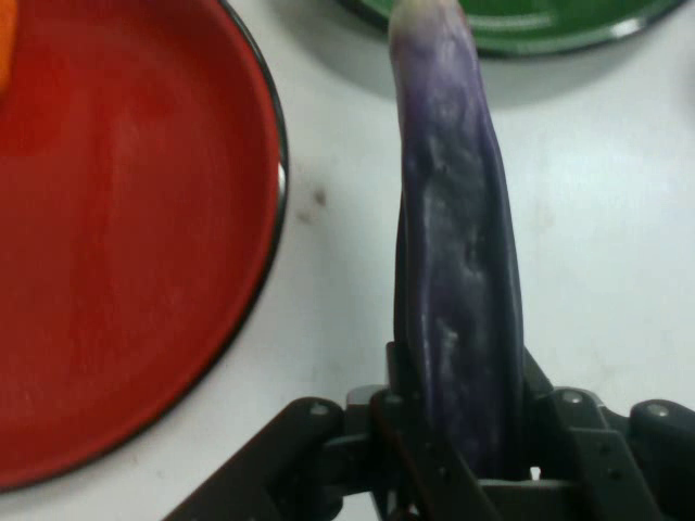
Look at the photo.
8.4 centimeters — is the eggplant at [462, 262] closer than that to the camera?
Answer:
No
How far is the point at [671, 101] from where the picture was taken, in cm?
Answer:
30.0 centimeters
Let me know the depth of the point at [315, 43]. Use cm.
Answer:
30.6 centimeters
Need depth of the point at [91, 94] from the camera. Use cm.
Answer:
29.7 centimeters
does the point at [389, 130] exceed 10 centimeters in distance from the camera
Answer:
Yes
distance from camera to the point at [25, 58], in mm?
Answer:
300 millimeters
